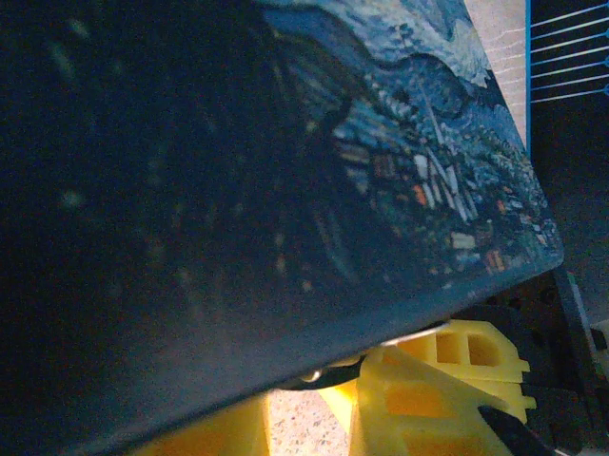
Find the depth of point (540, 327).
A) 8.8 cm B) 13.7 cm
B) 13.7 cm
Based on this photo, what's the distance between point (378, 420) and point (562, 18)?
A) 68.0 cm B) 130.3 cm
A) 68.0 cm
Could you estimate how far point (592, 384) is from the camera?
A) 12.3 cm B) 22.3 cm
A) 12.3 cm
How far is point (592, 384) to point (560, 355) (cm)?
1.1 cm
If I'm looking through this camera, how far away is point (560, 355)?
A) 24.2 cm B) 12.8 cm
B) 12.8 cm
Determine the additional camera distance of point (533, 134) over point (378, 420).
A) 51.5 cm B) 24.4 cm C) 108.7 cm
A) 51.5 cm
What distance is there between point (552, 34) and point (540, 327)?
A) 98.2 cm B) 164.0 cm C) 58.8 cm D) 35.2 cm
C) 58.8 cm
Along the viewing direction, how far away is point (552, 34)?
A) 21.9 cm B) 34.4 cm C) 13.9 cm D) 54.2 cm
D) 54.2 cm
